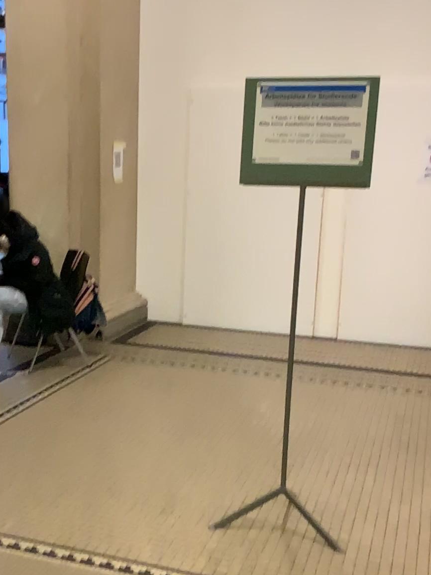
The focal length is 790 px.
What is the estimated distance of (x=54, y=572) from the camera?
2.84 metres

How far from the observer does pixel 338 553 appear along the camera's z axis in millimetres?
3121

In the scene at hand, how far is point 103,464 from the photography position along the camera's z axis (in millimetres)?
3921

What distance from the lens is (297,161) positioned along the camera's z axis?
3100 mm

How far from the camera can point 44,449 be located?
13.4 feet

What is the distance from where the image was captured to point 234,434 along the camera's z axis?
4.46 metres

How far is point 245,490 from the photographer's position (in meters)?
3.70

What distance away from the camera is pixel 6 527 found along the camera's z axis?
317 cm

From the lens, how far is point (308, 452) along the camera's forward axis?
422 centimetres
